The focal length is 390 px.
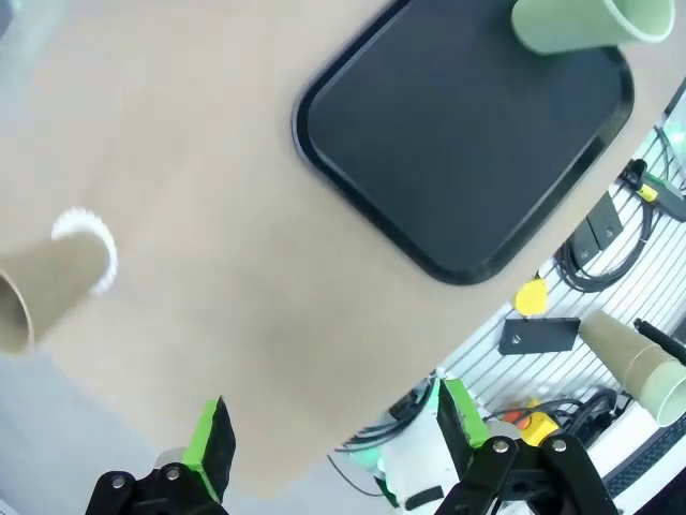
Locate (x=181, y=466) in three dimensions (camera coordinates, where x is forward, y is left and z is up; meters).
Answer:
(0.090, 0.042, -0.055)

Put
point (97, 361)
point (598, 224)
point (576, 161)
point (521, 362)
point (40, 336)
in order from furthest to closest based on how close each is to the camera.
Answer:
point (521, 362) > point (598, 224) > point (97, 361) > point (576, 161) > point (40, 336)

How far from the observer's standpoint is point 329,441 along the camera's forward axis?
0.459 m

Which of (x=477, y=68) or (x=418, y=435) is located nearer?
(x=477, y=68)

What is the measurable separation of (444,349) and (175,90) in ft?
1.280

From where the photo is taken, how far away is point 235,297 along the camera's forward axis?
15.34 inches

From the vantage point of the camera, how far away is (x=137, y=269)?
1.226ft

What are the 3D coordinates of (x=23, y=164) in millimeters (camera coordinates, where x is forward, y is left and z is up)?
(325, 354, 112)

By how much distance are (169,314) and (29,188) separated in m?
0.225

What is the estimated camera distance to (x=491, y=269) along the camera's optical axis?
0.381 meters

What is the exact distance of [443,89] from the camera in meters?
0.331

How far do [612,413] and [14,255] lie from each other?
38.58 inches

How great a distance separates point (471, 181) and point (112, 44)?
0.386m

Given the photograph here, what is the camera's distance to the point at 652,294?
0.583 m

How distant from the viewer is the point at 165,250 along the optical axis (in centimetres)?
36.9

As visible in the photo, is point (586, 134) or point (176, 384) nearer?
point (586, 134)

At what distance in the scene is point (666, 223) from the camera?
535 millimetres

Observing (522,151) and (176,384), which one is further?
(176,384)

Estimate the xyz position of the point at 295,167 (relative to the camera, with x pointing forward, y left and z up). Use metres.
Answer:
(0.351, 0.039, 0.089)

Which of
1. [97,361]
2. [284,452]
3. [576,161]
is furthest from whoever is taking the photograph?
[284,452]

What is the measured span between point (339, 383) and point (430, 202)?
22.4 centimetres

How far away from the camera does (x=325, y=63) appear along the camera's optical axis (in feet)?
1.052

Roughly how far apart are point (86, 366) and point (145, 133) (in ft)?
0.983
